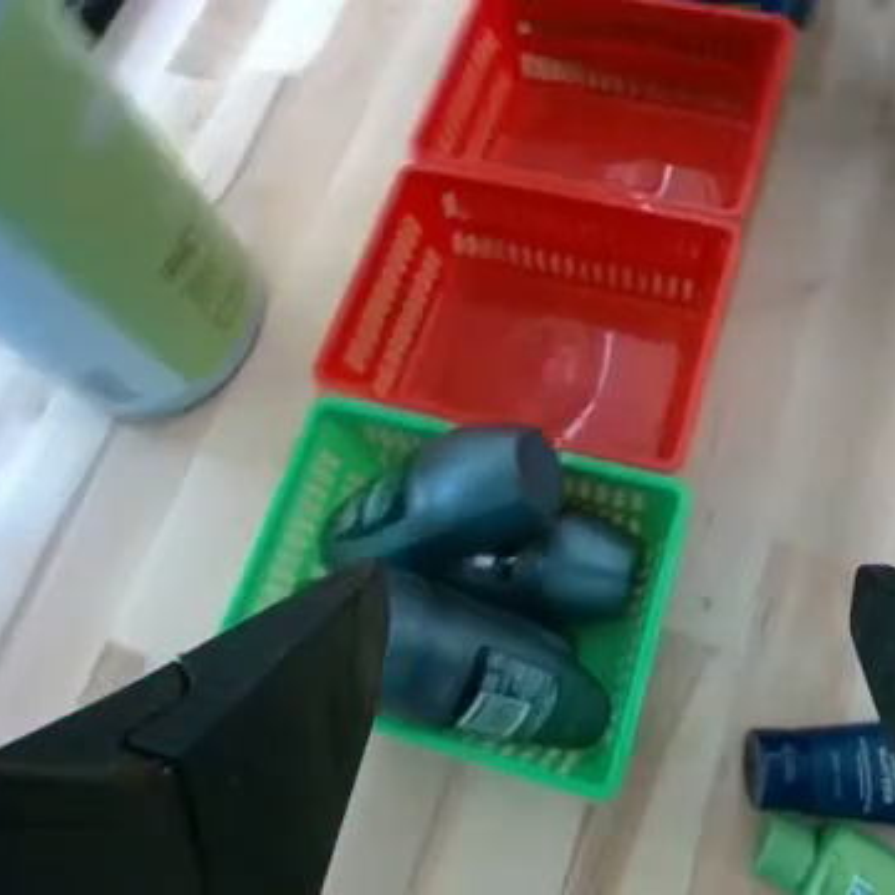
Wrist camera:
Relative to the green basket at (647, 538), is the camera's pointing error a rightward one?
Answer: no
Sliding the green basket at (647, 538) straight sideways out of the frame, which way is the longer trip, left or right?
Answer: left
